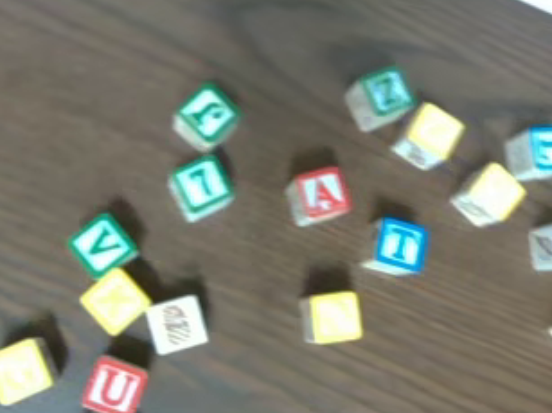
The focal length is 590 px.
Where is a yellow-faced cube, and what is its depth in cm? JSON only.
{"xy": [329, 311], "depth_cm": 36.9}
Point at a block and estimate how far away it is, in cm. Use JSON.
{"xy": [489, 196], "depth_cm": 39.5}
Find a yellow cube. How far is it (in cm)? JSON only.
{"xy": [114, 300], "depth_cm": 34.8}
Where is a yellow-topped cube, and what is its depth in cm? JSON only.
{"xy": [425, 142], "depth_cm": 39.2}
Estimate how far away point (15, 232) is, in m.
0.371
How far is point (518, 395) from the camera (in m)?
0.417
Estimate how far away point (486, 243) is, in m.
0.425
